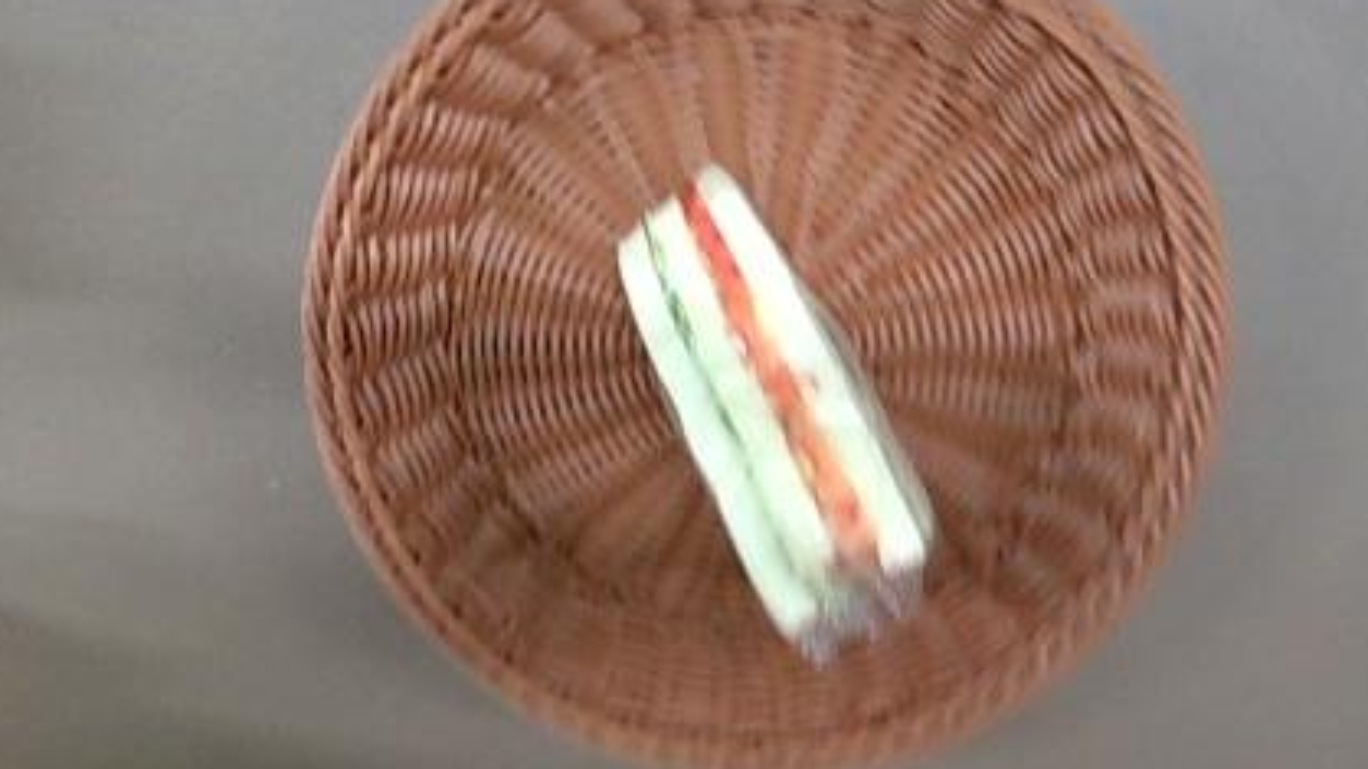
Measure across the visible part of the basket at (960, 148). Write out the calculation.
Real span: about 28.9 cm
Edge pixels: (306, 322), (1225, 322)
Span in the image = 1225 - 306 = 919 px
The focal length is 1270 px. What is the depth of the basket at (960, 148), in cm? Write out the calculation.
Depth = focal length * real span / span in the image = 1270 * 28.9 / 919 = 39.9 cm
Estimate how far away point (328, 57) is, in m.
0.432
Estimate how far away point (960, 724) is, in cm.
43.3
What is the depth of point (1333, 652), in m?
0.486
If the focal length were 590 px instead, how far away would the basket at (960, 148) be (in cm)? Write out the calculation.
Depth = focal length * real span / span in the image = 590 * 28.9 / 919 = 18.6 cm
